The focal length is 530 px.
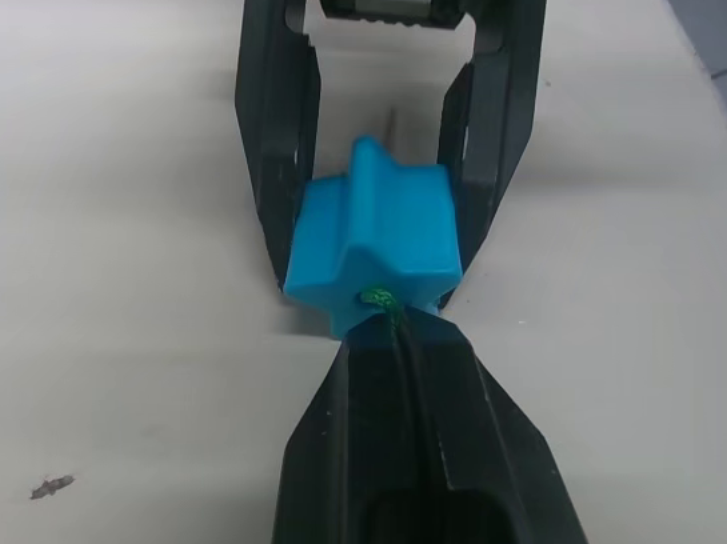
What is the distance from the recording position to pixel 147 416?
0.347ft

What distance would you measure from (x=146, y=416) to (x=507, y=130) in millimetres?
94

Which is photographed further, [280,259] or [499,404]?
[280,259]

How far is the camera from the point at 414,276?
0.10 metres

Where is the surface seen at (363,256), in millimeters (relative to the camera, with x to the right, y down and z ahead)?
(0, -3, 94)

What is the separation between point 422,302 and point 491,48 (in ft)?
0.18

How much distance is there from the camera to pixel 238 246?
0.13 metres

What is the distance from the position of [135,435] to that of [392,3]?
0.362 ft

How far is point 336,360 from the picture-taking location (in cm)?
7.6

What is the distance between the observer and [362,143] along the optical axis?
0.11 metres

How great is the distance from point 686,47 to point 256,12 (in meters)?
0.17

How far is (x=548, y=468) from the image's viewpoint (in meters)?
0.06

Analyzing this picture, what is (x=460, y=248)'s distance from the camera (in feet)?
0.37

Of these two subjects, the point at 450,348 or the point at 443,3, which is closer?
the point at 450,348

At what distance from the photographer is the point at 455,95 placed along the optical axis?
0.12m

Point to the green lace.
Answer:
[380, 296]

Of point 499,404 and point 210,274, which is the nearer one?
point 499,404

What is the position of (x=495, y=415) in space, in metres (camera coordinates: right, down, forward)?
(0.017, 0.018, 0.067)
